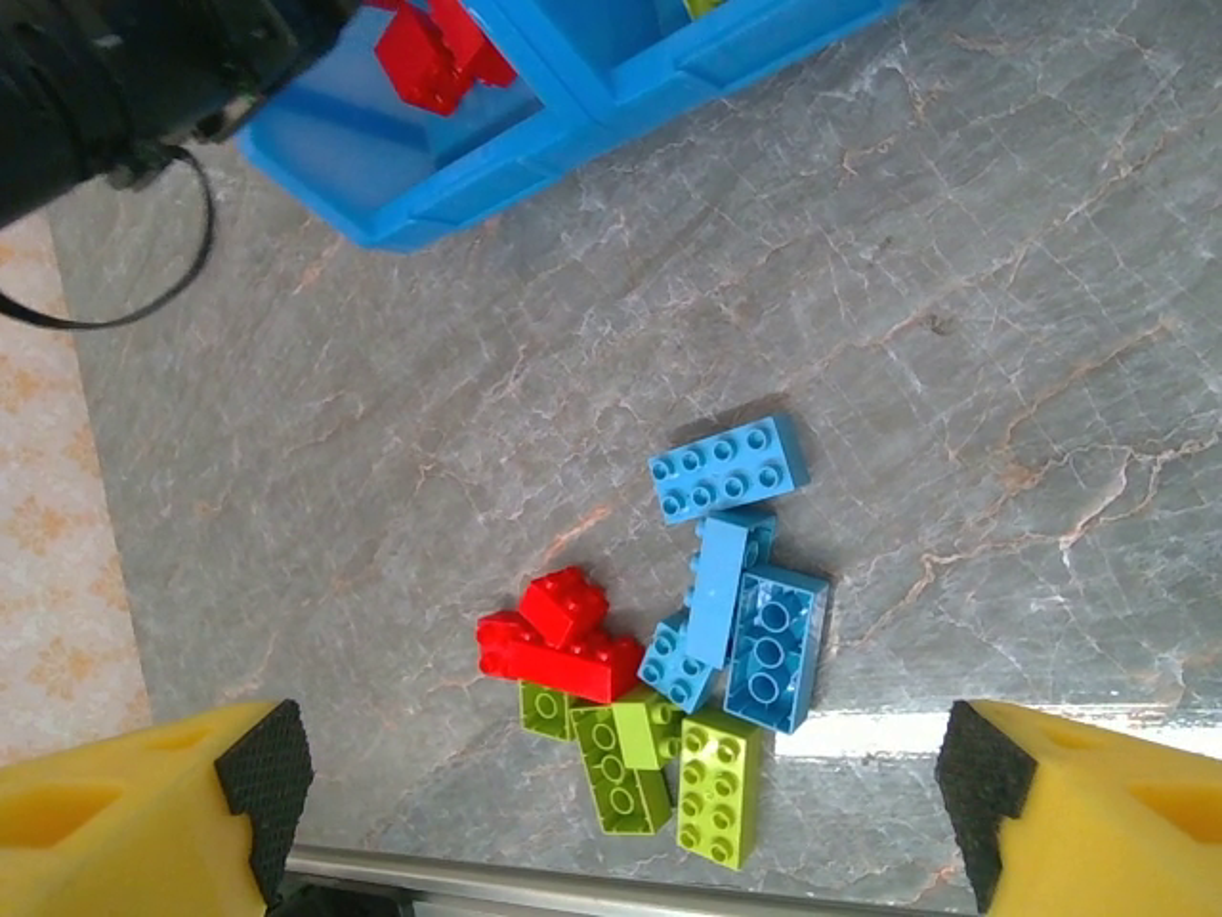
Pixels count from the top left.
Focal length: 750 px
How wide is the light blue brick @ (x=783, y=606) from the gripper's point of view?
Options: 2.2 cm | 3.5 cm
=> 3.5 cm
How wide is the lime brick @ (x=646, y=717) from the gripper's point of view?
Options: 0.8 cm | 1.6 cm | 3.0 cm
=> 3.0 cm
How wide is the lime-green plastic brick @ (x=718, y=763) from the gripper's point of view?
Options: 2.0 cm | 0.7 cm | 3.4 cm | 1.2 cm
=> 3.4 cm
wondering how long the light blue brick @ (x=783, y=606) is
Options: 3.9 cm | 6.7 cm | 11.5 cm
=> 6.7 cm
